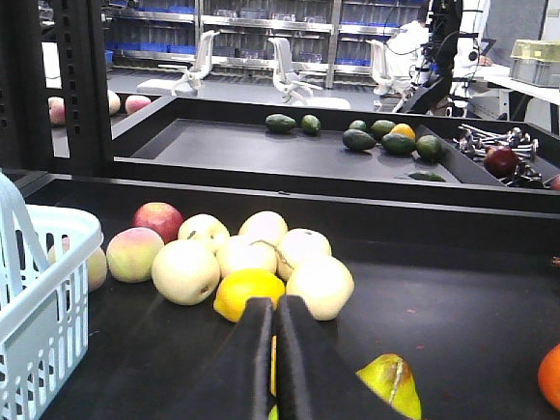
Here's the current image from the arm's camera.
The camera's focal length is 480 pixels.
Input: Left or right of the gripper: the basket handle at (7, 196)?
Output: left
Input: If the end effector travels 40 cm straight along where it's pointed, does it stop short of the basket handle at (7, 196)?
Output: no
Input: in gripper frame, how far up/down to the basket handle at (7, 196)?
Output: 3.8 cm down
